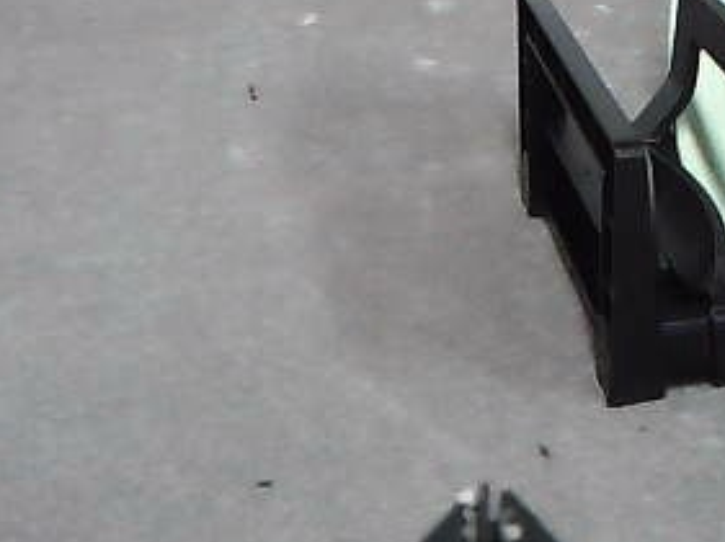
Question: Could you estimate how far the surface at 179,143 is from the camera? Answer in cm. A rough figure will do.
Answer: Around 48 cm.

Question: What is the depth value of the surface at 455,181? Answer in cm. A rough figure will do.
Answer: 43 cm from the camera.

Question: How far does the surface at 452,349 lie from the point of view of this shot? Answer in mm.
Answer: The depth is 348 mm.

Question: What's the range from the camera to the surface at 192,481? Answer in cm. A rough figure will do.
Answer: The depth is 31 cm.

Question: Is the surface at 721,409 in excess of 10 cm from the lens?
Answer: Yes

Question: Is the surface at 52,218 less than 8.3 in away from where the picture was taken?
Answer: No

